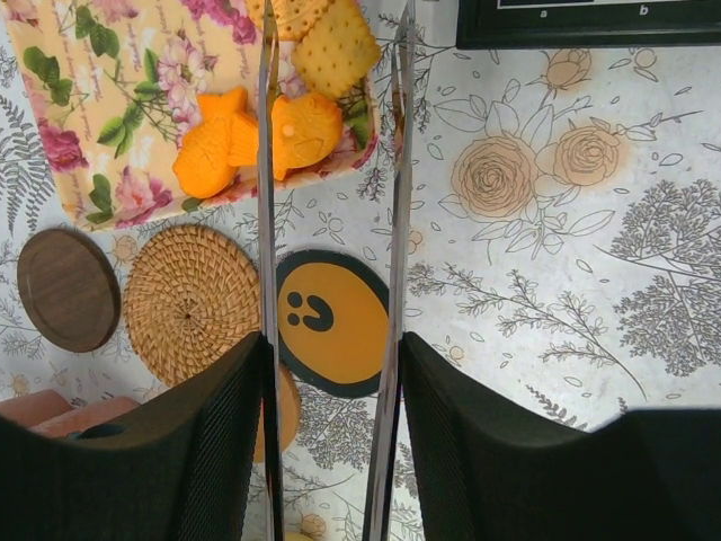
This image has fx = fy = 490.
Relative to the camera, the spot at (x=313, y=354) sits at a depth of 28.6 cm.
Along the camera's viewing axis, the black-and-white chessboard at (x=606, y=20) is 19.0 cm out.
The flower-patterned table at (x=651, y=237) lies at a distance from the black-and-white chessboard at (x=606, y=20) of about 9.4 cm.
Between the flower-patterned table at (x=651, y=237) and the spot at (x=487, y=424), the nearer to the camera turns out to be the spot at (x=487, y=424).
